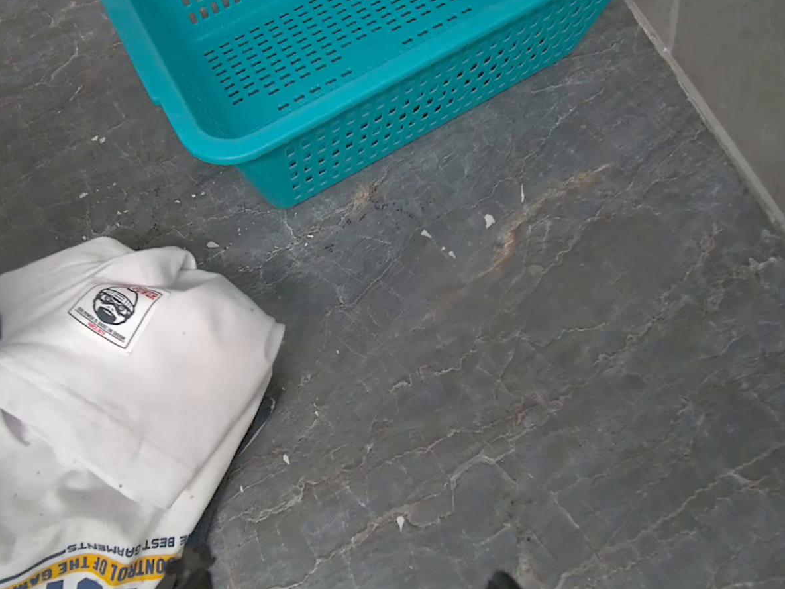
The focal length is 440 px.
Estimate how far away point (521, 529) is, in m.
0.261
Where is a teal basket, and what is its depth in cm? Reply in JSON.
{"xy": [309, 50], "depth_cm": 39.1}
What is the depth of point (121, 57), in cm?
40.6
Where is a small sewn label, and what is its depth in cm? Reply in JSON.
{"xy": [114, 307], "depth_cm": 22.9}
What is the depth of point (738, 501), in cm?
25.8
